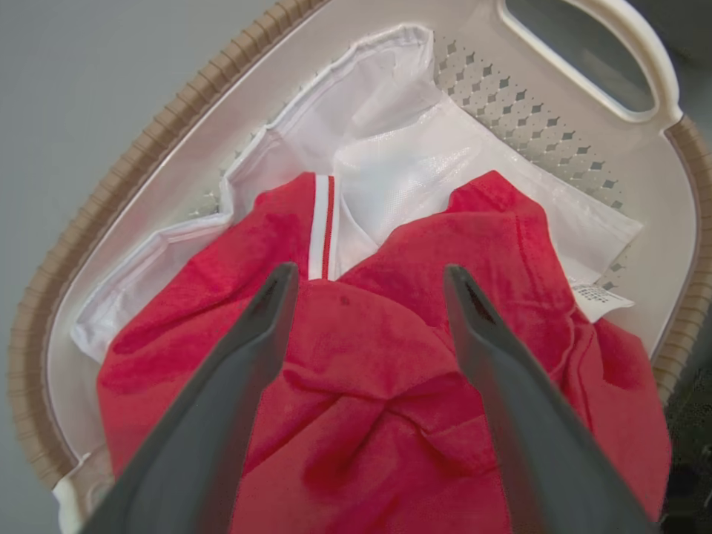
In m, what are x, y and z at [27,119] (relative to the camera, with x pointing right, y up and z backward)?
(-0.280, 0.126, -0.294)

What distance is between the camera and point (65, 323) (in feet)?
0.47

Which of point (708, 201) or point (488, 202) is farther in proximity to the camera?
point (488, 202)

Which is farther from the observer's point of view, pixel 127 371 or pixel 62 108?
pixel 62 108

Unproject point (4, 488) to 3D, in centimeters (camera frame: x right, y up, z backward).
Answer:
(-27.4, -17.4, -27.0)

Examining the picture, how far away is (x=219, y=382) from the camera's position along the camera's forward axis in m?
0.07

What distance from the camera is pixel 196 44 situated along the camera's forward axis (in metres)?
0.31

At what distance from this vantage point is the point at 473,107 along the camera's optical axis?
25.3cm

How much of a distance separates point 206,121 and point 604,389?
7.88 inches

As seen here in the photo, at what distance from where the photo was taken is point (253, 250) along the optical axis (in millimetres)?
198

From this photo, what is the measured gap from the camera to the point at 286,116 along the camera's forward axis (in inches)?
8.02

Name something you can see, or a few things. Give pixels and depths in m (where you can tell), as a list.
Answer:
- clothing (360, 386)
- basket (658, 200): 0.194 m
- small white tag (598, 297): 0.190 m

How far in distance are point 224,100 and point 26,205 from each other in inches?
9.81

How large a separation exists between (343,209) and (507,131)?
5.13 inches

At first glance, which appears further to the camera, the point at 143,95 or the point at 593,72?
the point at 143,95

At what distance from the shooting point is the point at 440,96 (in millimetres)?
258

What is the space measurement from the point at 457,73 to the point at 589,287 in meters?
0.16

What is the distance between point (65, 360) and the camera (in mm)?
145
